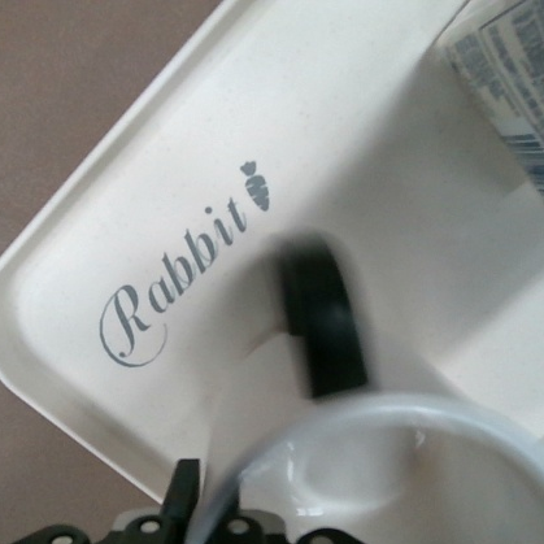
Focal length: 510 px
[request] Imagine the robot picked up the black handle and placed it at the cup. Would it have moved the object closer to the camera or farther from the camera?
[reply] Farther
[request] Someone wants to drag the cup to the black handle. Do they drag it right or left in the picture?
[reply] Left
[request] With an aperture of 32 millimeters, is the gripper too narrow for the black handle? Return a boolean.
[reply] False
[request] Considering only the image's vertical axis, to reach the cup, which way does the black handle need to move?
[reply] Down
